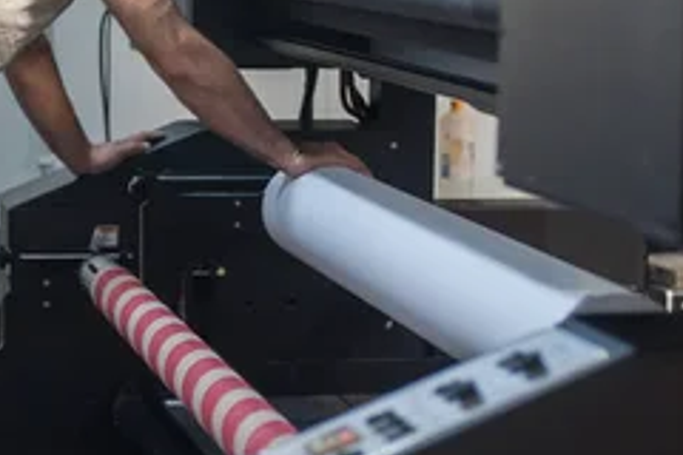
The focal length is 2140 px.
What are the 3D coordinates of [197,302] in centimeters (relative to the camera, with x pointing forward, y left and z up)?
(375, 25, -13)

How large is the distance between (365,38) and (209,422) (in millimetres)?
635

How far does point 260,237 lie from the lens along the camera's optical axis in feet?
12.3

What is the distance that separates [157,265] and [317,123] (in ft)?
1.33

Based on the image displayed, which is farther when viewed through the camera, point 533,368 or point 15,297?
point 15,297

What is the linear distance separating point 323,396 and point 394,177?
1.34ft

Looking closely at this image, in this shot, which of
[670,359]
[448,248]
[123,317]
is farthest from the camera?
[123,317]

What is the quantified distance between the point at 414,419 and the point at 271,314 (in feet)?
7.19

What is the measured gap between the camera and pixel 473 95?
2.46 metres

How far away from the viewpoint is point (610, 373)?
5.12ft

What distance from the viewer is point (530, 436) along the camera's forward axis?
156 cm

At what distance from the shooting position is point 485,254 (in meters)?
2.29

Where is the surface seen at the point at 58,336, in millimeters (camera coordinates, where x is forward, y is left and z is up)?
(3765, 501, -194)

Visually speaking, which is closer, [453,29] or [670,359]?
[670,359]

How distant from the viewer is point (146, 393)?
3.72m

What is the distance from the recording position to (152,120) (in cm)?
495

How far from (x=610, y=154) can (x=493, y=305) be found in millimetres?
584

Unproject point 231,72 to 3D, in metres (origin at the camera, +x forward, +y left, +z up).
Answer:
(3.10, 0.16, 0.23)

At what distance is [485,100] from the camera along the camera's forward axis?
2449mm

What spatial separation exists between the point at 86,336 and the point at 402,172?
63cm

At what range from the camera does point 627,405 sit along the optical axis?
5.15 ft

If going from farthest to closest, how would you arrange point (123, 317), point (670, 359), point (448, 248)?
point (123, 317) → point (448, 248) → point (670, 359)

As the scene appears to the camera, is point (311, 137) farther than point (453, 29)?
Yes
